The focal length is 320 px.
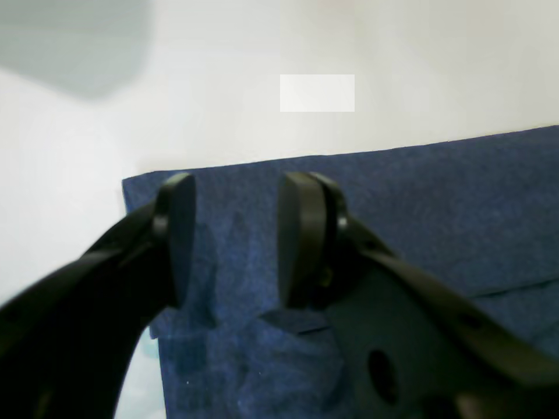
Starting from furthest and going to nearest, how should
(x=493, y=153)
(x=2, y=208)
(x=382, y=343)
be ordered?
(x=493, y=153)
(x=2, y=208)
(x=382, y=343)

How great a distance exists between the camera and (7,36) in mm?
180

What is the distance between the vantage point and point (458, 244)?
0.848ft

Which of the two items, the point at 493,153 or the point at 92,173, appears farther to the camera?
the point at 493,153

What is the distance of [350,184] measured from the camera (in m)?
0.23

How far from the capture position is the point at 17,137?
0.589 ft

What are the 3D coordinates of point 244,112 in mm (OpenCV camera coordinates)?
(-25, -68, 220)

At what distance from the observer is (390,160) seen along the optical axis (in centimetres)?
24.6

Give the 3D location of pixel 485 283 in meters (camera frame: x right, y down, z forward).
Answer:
(0.161, 0.058, 0.264)

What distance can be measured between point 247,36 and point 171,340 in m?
0.21

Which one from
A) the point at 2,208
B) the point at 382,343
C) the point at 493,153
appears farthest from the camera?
the point at 493,153

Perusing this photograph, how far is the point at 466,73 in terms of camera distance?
0.27 meters

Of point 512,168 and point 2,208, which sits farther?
point 512,168

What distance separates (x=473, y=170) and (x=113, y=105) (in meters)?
0.27

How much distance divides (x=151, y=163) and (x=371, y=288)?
0.17 metres

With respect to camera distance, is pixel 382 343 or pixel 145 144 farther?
pixel 145 144

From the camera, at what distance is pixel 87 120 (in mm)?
191

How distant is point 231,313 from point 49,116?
0.561ft

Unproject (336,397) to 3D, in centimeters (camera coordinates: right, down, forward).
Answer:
(3.9, 13.0, 22.0)

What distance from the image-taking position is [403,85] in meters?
0.26

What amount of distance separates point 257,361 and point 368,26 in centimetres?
25.8

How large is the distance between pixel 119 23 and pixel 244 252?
0.17 metres

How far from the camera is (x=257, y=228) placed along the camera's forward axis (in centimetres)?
21.4
